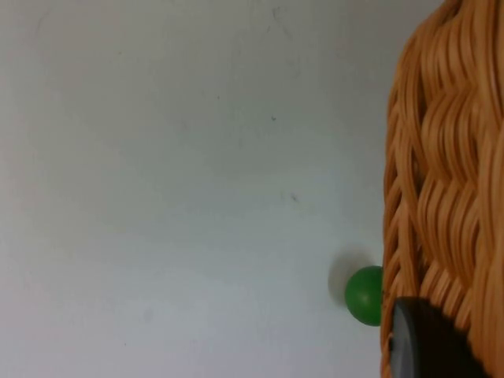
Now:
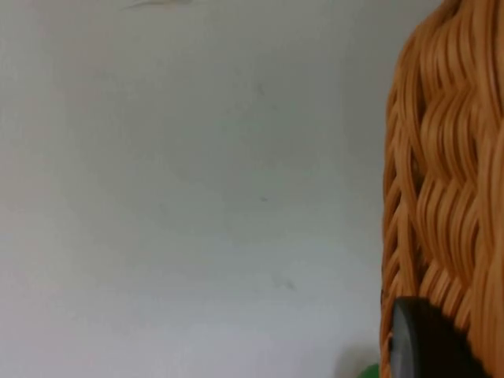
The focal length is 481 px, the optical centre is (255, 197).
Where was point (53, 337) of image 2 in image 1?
[91, 234]
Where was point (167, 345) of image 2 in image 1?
[188, 245]
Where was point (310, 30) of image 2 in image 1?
out of view
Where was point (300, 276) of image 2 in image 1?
[302, 189]
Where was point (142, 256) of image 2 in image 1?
[165, 166]
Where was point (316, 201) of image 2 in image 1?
[317, 123]
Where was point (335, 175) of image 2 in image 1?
[334, 99]
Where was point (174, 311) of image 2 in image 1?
[194, 216]
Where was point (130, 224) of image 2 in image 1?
[154, 138]
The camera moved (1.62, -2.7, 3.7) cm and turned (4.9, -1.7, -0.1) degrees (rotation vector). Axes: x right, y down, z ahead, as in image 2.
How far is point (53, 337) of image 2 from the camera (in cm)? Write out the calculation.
Same point in image 1: (91, 234)
Lens distortion: small
With the camera's turn undone = (91, 234) rotated by (-4.9, 1.7, 0.1) degrees = (105, 275)
Shift in y = 275 - 337 = -62 px
Pixels from centre = 275 - 197 = 78 px
Depth = (focal length * move down - pixels from centre * move ahead) / shift = (481 * (-2.7) - 78 * 3.7) / (-62) = (-1298.7 - 288.6) / (-62) = -1587.3 / (-62) = 25.6 cm
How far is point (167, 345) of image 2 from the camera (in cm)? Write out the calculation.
Same point in image 1: (188, 245)
Lens distortion: small
With the camera's turn undone = (188, 245) rotated by (-4.9, 1.7, 0.1) degrees = (202, 287)
Shift in y = 287 - 345 = -58 px
Pixels from centre = 287 - 197 = 90 px
Depth = (focal length * move down - pixels from centre * move ahead) / shift = (481 * (-2.7) - 90 * 3.7) / (-58) = (-1298.7 - 333) / (-58) = -1631.7 / (-58) = 28.1 cm
